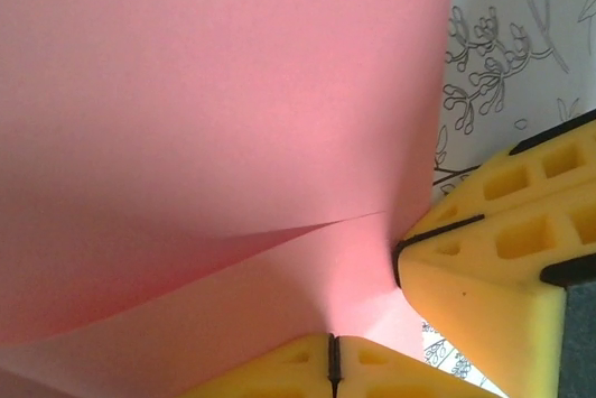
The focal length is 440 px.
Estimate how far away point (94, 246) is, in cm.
6.1
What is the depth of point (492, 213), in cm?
9.1
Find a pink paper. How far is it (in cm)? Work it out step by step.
Pixel: (325, 280)
Edges: (18, 373), (396, 286)
Apparent size = √((396 - 18)² + (373 - 286)²) = 388 px
Physical size ≈ 7.3 cm
Depth = focal length · physical size / apparent size = 440 · 7.3 / 388 = 8.3 cm
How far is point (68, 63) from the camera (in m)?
0.055
